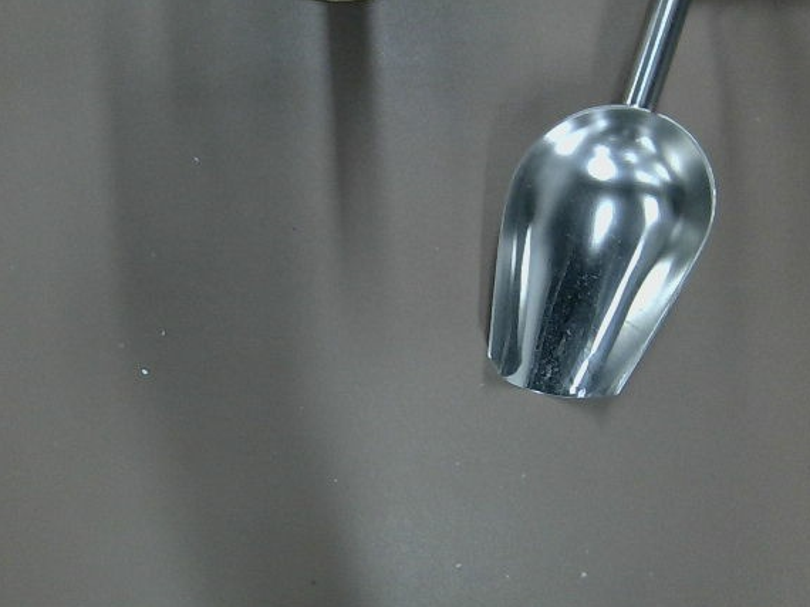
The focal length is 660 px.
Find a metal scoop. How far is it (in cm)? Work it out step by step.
Location: (601, 258)
Edges: (535, 142), (709, 233)
Apparent size = sqrt((709 - 535)**2 + (233 - 142)**2) = 196 px
True size ~ 9.2 cm
Distance = focal length * true size / apparent size = 660 * 9.2 / 196 = 31.0 cm
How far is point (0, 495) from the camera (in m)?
0.358
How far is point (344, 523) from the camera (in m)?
0.353
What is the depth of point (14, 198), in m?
0.354
